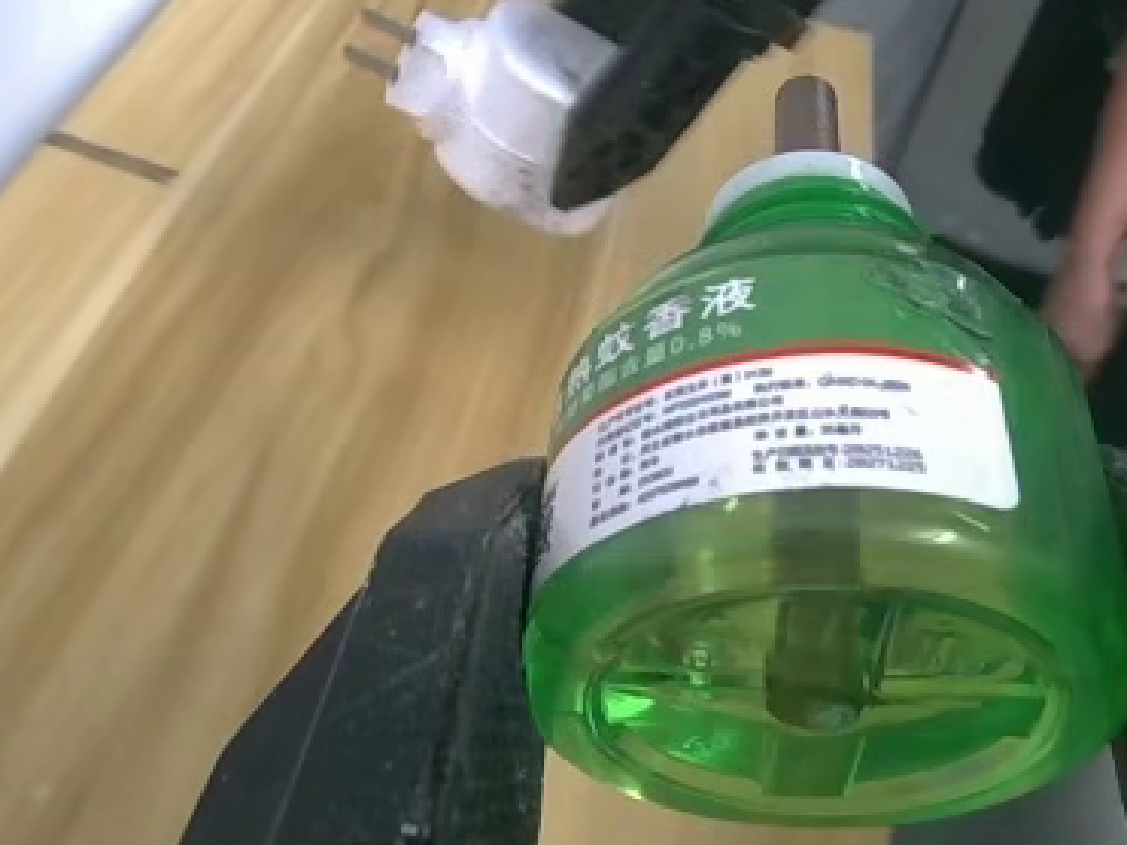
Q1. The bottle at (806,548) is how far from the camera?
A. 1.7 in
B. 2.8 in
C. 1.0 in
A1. B.

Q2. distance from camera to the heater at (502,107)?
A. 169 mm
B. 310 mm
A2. B.

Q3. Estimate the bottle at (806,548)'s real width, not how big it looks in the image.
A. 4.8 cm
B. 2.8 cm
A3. A.

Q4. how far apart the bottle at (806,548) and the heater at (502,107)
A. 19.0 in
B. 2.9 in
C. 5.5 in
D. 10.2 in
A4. D.

